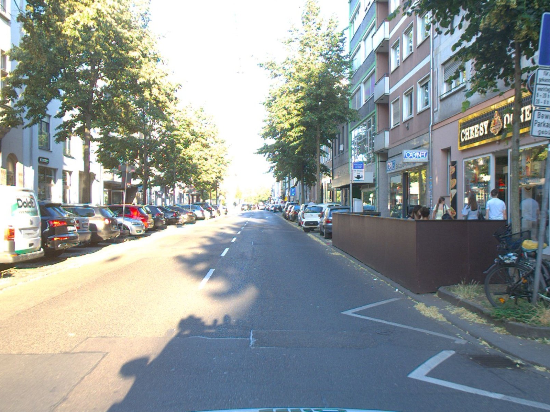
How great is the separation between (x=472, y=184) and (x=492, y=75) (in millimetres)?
10494

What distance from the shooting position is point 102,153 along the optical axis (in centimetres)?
3477

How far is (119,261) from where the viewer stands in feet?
49.0

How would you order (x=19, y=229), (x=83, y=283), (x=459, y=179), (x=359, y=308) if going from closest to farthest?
(x=359, y=308) → (x=83, y=283) → (x=19, y=229) → (x=459, y=179)

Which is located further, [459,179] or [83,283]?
[459,179]

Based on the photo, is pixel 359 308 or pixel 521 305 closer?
pixel 521 305

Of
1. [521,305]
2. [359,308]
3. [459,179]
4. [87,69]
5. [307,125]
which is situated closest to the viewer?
[521,305]

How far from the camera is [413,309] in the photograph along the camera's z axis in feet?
27.2

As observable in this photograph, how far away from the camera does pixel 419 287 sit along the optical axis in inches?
386

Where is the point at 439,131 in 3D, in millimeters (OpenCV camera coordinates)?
(6477, -2798, 21801)

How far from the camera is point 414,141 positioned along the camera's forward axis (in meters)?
25.5

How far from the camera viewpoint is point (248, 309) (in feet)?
26.1

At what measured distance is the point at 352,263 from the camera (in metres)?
14.7

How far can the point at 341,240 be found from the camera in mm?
19124

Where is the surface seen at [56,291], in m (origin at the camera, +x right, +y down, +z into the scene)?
(-3.86, 1.44, 9.81)

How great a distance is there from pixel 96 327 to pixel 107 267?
6931 mm

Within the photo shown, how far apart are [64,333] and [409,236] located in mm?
6426

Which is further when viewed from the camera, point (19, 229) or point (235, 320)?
point (19, 229)

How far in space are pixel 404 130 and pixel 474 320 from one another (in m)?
20.8

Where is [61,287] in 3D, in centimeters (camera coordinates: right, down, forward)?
(-398, 145, 1034)

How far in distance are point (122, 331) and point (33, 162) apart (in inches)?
1018

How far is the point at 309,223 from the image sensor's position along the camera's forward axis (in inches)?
1194

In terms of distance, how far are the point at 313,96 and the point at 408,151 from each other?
588 inches
